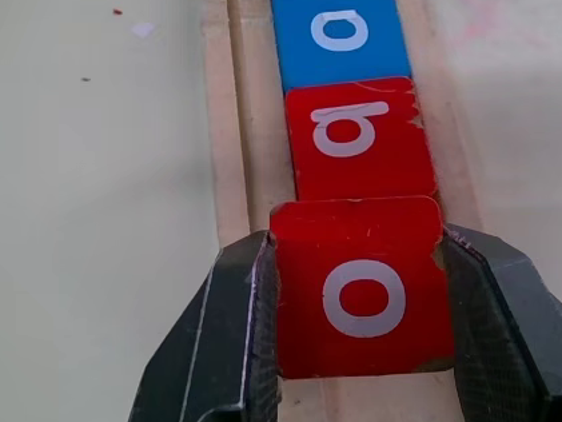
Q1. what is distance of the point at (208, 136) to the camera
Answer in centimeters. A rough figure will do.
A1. Maybe 12 cm.

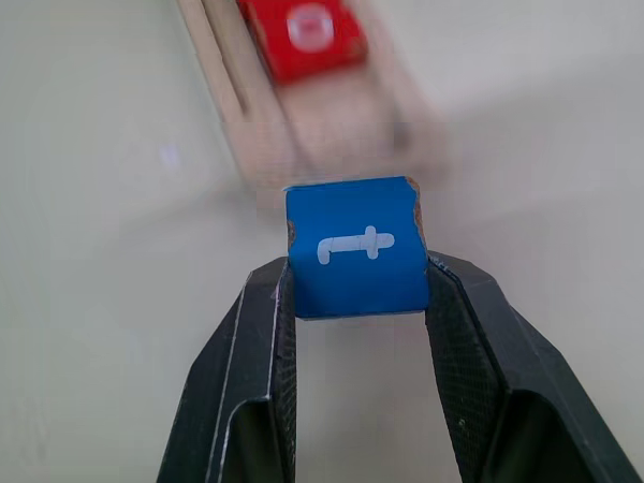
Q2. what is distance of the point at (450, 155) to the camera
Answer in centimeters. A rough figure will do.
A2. Maybe 12 cm.

